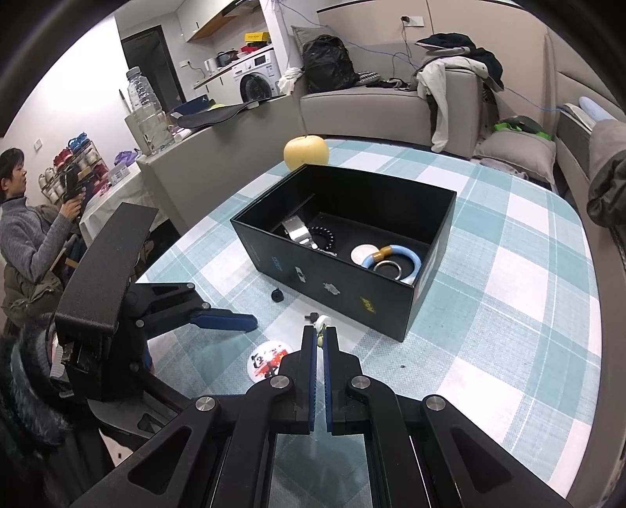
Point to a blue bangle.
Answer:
[403, 259]

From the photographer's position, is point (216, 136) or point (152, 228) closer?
point (216, 136)

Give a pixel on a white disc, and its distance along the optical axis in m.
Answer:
(363, 254), 0.244 m

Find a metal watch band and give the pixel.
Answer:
(299, 232)

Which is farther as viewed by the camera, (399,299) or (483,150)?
(483,150)

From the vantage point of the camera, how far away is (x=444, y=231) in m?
0.172

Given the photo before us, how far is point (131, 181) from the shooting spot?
58.2 cm

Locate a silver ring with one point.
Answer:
[387,269]

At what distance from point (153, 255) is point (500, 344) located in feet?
4.068

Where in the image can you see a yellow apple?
[306,150]

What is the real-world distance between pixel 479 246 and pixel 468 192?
0.118 meters

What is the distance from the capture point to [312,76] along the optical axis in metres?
1.236

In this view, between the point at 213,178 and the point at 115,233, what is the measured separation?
37.2cm

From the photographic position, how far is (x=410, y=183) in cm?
20.1

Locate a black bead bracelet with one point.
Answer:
(326,236)

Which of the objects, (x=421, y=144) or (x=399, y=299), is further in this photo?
(x=421, y=144)

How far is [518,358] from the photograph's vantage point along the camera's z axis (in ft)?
0.457

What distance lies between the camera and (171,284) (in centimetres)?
19.3

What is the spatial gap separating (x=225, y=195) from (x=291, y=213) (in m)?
0.268

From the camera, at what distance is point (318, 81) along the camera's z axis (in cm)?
125.2

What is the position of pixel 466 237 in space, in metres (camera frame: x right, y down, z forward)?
(0.167, -0.039, 0.237)

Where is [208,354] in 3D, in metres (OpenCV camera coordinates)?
(-0.107, 0.080, 0.203)

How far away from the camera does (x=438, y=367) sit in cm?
15.8
